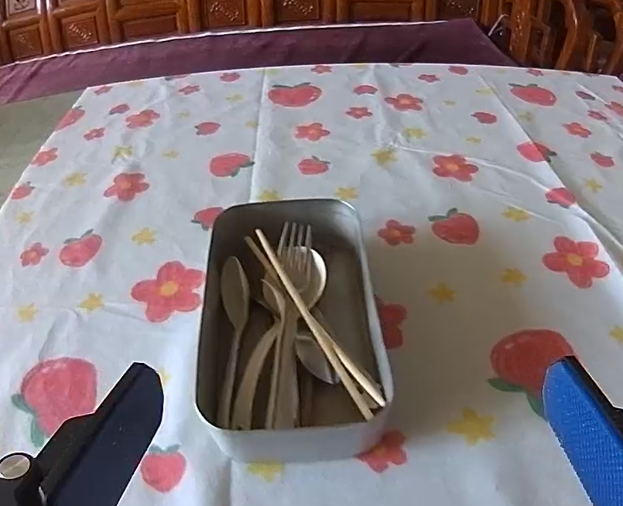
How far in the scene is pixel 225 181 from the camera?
1.721 ft

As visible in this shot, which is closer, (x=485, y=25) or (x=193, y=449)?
(x=193, y=449)

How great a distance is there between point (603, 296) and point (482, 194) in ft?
0.574

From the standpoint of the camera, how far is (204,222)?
18.70 inches

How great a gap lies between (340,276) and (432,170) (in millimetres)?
195

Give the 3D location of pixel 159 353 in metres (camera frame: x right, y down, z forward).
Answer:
(-0.123, 0.081, 0.362)

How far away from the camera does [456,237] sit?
1.455ft

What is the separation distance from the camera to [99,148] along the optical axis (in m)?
0.594

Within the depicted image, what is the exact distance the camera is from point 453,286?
0.399 metres

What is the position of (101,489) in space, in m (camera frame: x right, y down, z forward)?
(-0.044, 0.048, 0.082)

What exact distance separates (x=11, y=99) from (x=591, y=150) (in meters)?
1.307

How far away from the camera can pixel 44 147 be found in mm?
614

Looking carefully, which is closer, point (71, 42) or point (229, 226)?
point (229, 226)

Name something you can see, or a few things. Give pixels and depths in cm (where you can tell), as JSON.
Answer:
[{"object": "strawberry-print tablecloth", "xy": [511, 278], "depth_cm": 40.2}, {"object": "grey metal tray", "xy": [363, 295]}, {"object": "metal fork", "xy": [296, 243], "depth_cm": 41.1}]

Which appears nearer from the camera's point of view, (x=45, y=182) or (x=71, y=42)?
(x=45, y=182)

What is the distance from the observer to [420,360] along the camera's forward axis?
0.350 m

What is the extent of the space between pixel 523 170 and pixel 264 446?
433 mm

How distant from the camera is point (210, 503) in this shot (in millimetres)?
275
